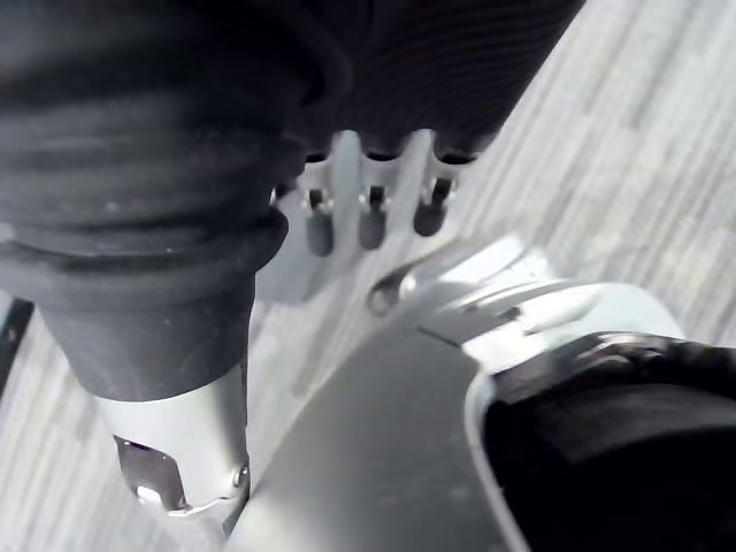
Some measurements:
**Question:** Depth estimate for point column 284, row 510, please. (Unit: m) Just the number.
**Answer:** 0.084

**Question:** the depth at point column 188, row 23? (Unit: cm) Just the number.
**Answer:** 4.2

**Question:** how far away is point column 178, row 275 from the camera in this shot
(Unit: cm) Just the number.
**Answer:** 5.4

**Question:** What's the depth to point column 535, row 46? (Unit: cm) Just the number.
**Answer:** 6.9

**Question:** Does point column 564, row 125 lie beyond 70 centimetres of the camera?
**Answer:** No

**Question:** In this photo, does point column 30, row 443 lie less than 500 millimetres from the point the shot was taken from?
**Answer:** No

